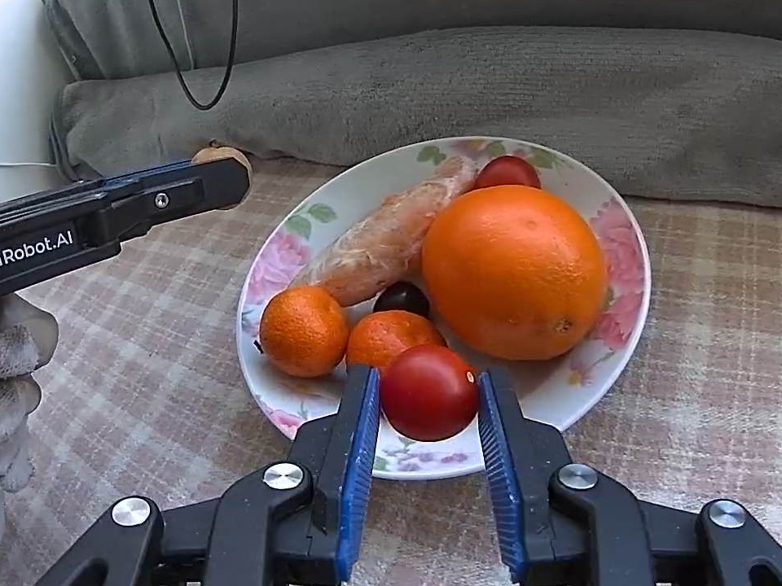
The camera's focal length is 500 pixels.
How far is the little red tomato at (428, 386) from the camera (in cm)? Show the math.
True size ≈ 2.4 cm
Endpoints: (428, 344), (428, 440)
Apparent size = 440 - 344 = 96 px
Distance from the camera = focal length * true size / apparent size = 500 * 2.4 / 96 = 12.5 cm
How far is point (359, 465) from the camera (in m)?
0.086
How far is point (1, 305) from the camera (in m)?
0.136
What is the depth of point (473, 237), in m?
0.172
